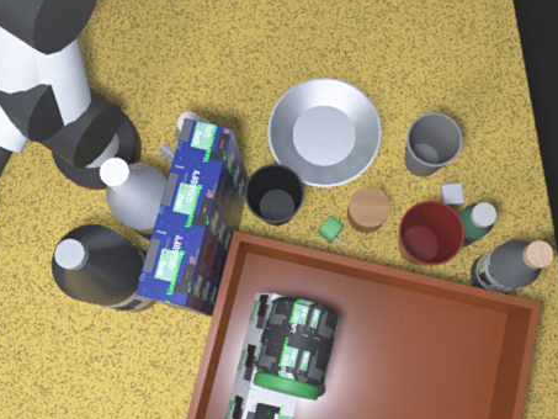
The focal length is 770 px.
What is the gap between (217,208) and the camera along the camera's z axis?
87.0 centimetres

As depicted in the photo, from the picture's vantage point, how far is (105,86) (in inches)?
45.46

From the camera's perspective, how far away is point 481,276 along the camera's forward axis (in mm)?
1025

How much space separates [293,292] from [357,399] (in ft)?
0.564

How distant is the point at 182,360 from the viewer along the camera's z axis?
107.7 centimetres

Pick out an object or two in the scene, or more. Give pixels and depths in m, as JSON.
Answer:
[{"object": "plug", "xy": [331, 229], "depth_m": 1.077}, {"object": "bottle", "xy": [477, 221], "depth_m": 0.959}, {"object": "cup", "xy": [430, 234], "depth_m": 1.094}]

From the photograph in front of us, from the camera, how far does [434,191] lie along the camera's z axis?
1.109 metres

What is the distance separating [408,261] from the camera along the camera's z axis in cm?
108.0

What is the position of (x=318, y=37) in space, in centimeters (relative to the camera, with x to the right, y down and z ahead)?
(6.0, -26.1, 115.9)

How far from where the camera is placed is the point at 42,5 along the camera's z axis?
2.256ft

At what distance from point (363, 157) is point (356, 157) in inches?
0.47

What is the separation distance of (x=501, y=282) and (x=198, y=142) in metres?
0.419

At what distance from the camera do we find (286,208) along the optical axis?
3.634ft

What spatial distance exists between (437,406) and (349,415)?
0.123 metres

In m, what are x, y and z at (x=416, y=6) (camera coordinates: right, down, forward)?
(0.212, -0.310, 1.163)
